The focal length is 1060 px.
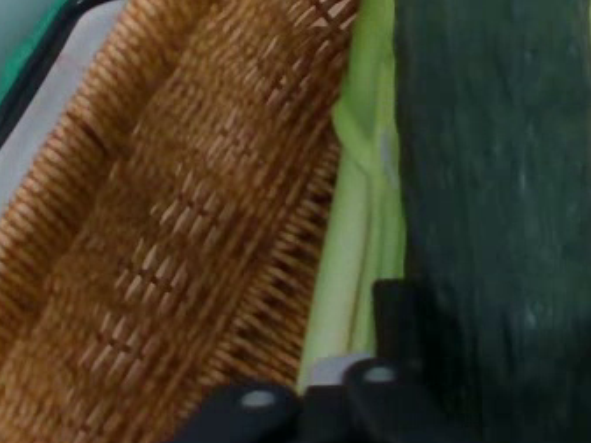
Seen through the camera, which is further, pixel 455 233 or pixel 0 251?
pixel 0 251

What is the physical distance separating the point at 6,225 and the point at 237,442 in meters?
0.137

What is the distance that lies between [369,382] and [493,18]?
0.207 feet

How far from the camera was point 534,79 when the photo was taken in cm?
16.6

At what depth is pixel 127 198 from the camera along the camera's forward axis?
27.7 cm

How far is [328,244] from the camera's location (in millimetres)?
279

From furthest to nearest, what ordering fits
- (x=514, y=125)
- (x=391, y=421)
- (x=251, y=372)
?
(x=251, y=372) → (x=514, y=125) → (x=391, y=421)

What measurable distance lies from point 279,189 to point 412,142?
0.130 metres

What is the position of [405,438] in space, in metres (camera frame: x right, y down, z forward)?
(0.013, 0.025, 0.123)

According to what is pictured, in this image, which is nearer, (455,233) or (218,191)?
(455,233)

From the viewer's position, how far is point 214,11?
26.7 cm

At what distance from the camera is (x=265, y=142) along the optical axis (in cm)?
29.7

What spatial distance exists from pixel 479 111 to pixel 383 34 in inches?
4.29

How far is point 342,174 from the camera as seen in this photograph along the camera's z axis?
0.914ft

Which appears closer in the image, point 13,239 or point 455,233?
point 455,233

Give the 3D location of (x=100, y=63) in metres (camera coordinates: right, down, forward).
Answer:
(-0.046, -0.037, 0.253)

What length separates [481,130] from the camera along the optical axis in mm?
167

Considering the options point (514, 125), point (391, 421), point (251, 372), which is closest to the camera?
point (391, 421)

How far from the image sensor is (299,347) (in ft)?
0.997

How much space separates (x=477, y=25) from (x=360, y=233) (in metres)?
0.108

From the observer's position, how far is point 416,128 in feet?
0.574

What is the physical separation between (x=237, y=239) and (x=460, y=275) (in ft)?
0.461

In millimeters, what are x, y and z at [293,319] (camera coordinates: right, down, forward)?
(-1, 28, 305)
